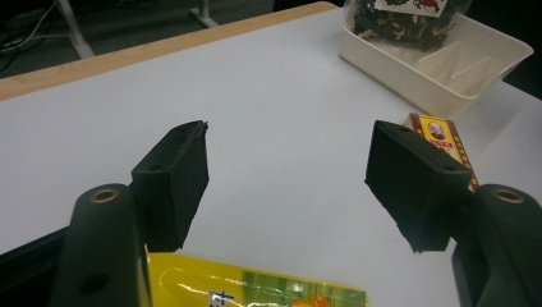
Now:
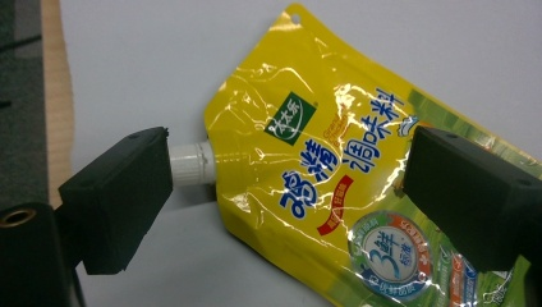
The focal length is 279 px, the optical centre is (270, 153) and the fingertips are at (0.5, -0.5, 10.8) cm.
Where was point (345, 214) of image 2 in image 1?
out of view
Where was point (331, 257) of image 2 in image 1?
out of view
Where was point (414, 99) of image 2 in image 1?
[247, 278]
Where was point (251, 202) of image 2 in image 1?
out of view
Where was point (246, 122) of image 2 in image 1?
out of view
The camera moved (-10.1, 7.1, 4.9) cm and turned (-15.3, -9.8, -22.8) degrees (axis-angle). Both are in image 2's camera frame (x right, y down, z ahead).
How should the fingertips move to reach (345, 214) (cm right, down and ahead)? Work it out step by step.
Same point in image 1: out of view, so can't triangulate
Depth by eye ≈ 14.3 cm
Right of the camera = (x - centre x) × depth / focal length = (345 - 270) × 14.3 / 279 = 3.8 cm
Down from the camera = (y - centre y) × depth / focal length = (214 - 153) × 14.3 / 279 = 3.1 cm
From the fingertips = (right, down, depth) - fingertips = (3.8, 3.1, 14.3) - (0.5, -0.5, 10.8) = (3.3, 3.6, 3.5) cm
Would the fingertips close on that exact spot? no
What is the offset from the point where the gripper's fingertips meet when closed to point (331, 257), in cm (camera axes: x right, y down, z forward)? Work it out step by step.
Same point in image 1: out of view, so can't triangulate
Depth by eye ≈ 13.3 cm
Right of the camera = (x - centre x) × depth / focal length = (331 - 270) × 13.3 / 279 = 2.9 cm
Down from the camera = (y - centre y) × depth / focal length = (257 - 153) × 13.3 / 279 = 5.0 cm
From the fingertips = (right, down, depth) - fingertips = (2.9, 5.0, 13.3) - (0.5, -0.5, 10.8) = (2.4, 5.5, 2.5) cm
Would the fingertips close on that exact spot? no
